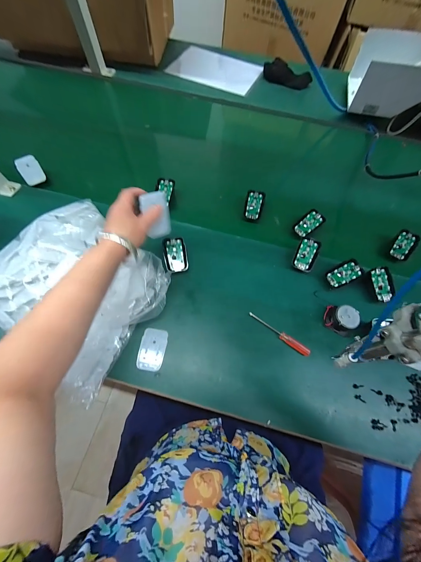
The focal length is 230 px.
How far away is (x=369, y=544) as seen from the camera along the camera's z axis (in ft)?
1.65

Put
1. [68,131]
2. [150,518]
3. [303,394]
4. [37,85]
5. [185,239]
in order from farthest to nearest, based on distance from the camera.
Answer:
[68,131] → [37,85] → [185,239] → [303,394] → [150,518]

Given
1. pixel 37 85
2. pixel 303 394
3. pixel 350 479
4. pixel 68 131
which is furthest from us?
pixel 68 131

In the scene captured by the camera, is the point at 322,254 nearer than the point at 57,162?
Yes

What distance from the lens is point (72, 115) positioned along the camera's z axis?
95.1cm

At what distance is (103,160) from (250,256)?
0.97 m

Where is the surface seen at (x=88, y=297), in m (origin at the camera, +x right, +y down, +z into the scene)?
(-0.155, 0.021, 0.287)

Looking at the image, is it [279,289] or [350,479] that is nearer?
[279,289]

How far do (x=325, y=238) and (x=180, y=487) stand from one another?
2.381 ft

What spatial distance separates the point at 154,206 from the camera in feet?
1.18

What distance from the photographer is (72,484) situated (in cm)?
88.2

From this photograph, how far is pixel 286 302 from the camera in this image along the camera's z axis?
467 mm

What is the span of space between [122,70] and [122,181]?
0.42 meters

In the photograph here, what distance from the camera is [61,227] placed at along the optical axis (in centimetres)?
41.3

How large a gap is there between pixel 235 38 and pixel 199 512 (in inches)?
65.80

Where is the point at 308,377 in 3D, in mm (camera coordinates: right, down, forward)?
(175, 174, 406)

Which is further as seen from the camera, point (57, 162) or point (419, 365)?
point (57, 162)

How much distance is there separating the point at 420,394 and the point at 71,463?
117.1 centimetres

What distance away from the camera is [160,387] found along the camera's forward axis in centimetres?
38.6

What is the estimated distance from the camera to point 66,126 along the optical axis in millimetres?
989

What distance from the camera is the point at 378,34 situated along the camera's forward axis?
0.69 m

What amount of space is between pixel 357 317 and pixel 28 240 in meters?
0.63

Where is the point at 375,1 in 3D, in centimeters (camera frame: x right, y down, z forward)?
(64.0, -108.5, 88.0)
